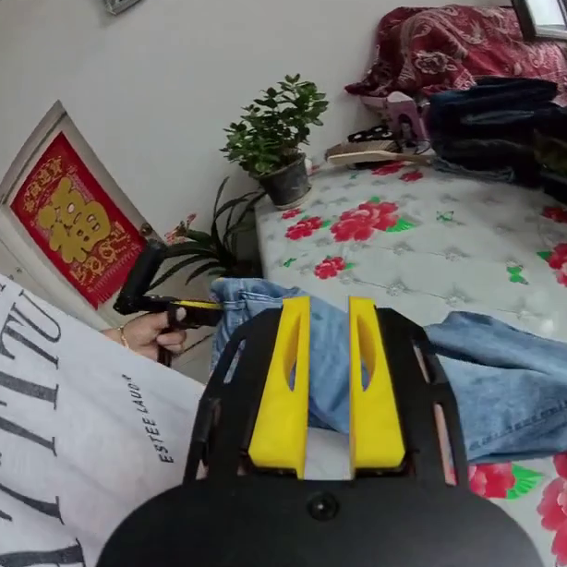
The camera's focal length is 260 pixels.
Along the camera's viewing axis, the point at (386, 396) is 0.067 m out.
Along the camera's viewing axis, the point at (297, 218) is 0.896 m out.
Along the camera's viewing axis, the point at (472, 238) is 0.443 m out.
